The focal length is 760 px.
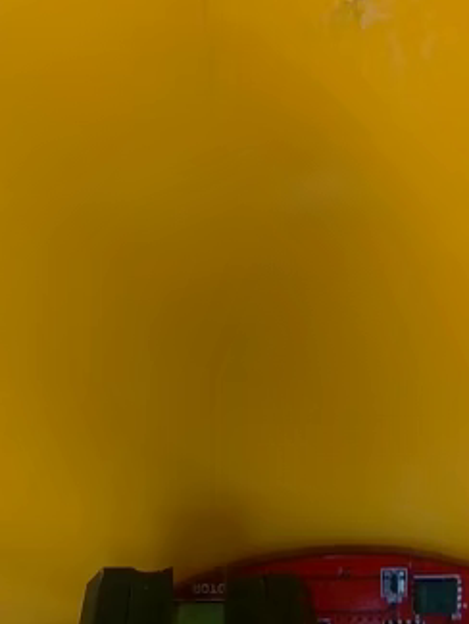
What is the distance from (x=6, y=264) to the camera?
8.8cm

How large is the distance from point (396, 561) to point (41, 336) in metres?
0.057

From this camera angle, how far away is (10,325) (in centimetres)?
9.2

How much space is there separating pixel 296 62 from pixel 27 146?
0.031 m

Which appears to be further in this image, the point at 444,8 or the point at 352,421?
the point at 352,421

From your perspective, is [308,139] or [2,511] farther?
[2,511]

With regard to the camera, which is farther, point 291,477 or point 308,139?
point 291,477

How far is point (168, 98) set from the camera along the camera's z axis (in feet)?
0.262

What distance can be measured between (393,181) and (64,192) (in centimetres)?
3.7

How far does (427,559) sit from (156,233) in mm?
60

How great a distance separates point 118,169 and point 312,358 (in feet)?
0.109

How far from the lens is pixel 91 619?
0.310 feet

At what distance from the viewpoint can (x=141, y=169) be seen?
0.083m

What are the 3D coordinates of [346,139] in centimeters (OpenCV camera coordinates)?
(1.2, -1.9, 8.2)

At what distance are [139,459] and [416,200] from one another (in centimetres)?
4.9

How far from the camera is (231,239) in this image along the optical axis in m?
0.087

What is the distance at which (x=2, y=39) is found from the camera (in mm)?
77

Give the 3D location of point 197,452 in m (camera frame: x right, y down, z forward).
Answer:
(-0.005, 0.018, 0.101)

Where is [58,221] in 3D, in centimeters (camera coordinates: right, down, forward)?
(-2.0, -1.0, 8.6)

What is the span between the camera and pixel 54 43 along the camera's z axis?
0.252 feet

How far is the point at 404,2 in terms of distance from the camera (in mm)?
75
